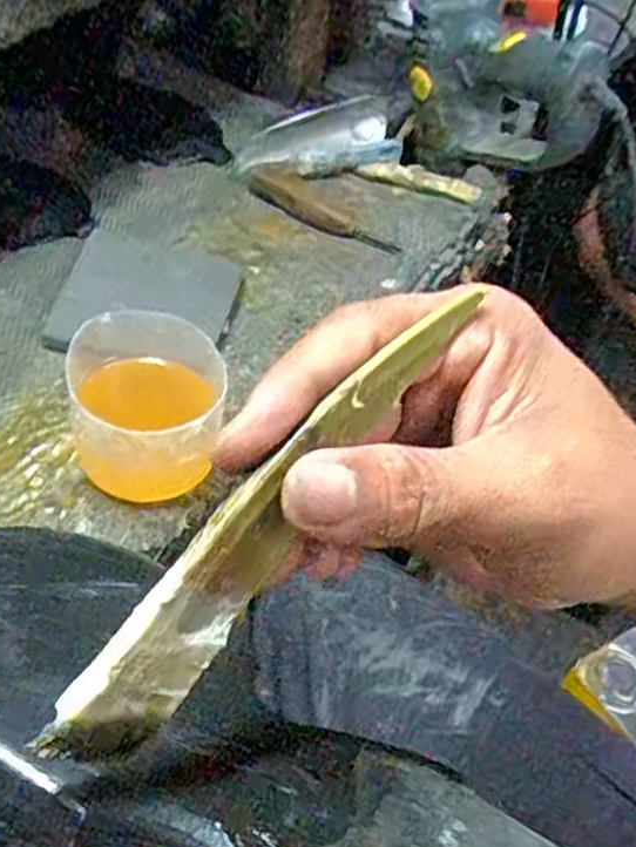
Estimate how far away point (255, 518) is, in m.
0.174
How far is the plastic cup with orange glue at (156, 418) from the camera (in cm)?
48.3
